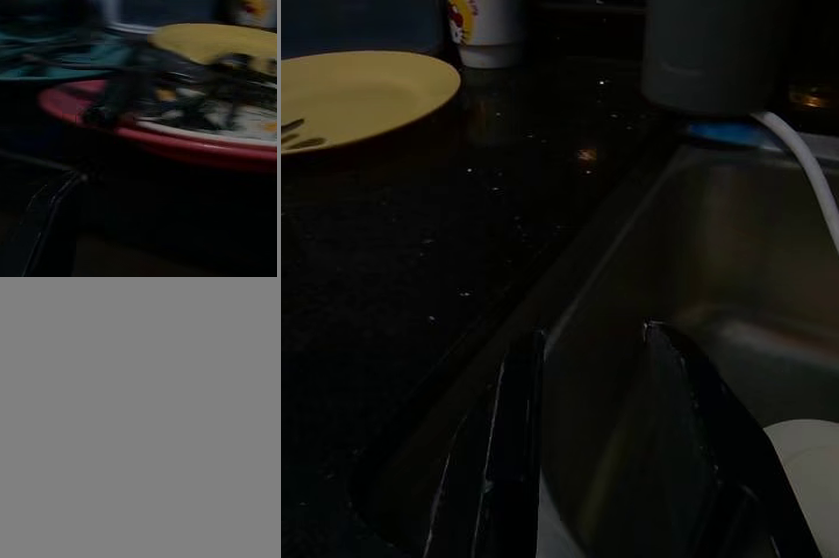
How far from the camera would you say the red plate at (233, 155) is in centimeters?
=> 15.4
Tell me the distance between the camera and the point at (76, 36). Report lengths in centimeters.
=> 44.3
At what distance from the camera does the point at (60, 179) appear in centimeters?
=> 9.9
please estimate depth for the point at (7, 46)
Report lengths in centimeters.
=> 36.8
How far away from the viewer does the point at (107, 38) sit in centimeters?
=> 44.4
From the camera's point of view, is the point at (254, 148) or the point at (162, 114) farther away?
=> point at (162, 114)
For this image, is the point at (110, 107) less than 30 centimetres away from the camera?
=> Yes
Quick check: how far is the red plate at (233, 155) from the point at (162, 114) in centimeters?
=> 4.1
